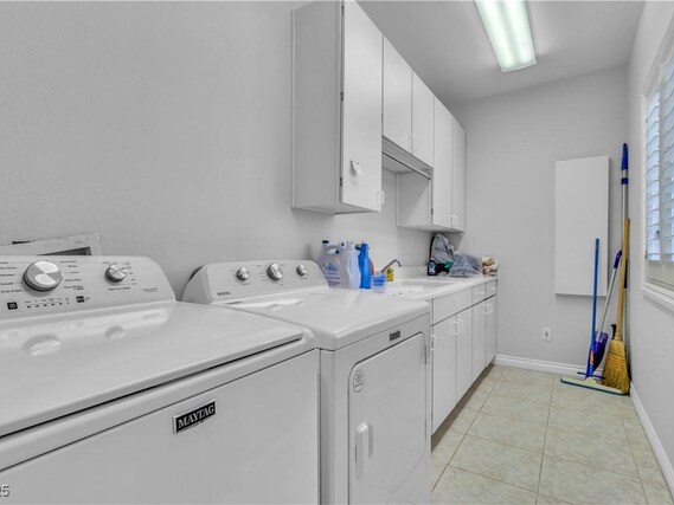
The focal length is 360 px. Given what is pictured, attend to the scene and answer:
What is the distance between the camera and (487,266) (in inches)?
140

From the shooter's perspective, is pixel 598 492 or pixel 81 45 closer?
pixel 81 45

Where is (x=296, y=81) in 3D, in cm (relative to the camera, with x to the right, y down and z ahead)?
(-21, -88, 183)

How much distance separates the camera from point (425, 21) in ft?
8.10

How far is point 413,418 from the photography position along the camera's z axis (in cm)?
128

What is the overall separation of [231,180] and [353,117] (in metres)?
0.69

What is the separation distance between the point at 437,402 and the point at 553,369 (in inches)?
77.6

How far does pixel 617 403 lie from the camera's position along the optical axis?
105 inches

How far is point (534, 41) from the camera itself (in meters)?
2.76

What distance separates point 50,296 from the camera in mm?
812

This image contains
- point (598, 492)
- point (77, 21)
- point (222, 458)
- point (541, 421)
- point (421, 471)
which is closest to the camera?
point (222, 458)

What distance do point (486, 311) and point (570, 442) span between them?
1.21 meters

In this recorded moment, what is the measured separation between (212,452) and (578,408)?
2.89m

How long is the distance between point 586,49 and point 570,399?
2.70 m

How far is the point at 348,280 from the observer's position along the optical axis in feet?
5.99

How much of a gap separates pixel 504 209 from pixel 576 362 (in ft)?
5.04

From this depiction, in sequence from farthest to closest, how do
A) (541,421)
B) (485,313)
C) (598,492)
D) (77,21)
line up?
(485,313) > (541,421) > (598,492) > (77,21)

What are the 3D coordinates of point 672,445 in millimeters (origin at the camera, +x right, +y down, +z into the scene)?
(1551, 896, 1741)

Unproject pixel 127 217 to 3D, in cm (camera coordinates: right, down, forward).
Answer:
(-69, -12, 114)

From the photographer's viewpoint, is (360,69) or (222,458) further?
(360,69)

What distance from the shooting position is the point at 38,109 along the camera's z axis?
0.95 meters

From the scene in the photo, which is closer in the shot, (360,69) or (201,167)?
(201,167)

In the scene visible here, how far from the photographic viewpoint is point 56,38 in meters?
0.99
